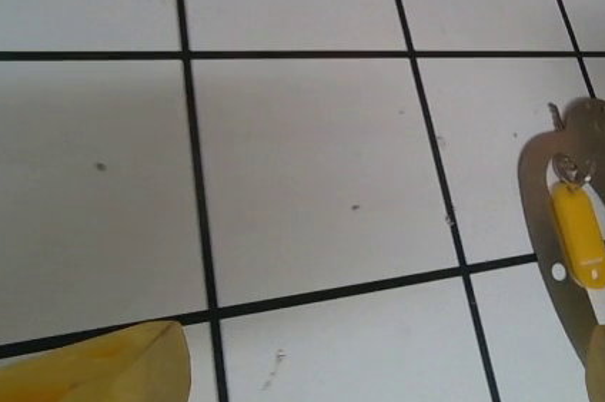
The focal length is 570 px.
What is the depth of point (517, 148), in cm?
26.4
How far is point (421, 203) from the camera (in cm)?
23.5
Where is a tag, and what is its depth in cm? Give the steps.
Pixel: (581, 237)
Edge pixels: (566, 183), (596, 288)
Size in pixels = √((596 − 566)² + (288 − 183)²) = 109 px
Physical size ≈ 4.9 cm
Depth = focal length × physical size ÷ size in pixels = 570 × 4.9 ÷ 109 = 25.6 cm
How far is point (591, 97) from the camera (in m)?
0.293
